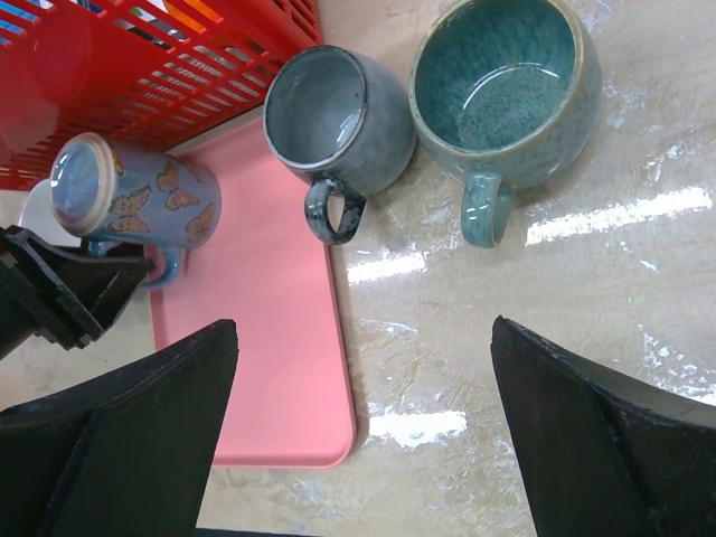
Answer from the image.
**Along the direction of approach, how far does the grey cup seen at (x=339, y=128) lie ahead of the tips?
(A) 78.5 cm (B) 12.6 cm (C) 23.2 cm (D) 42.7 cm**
C

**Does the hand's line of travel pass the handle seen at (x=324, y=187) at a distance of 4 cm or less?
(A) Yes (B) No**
B

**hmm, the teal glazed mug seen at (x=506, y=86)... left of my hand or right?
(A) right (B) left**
A

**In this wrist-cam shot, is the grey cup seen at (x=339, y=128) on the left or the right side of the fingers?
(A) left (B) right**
A

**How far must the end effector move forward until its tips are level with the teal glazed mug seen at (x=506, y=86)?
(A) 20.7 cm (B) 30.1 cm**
A

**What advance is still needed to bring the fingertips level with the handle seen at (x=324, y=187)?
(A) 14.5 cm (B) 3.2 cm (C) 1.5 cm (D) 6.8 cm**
A

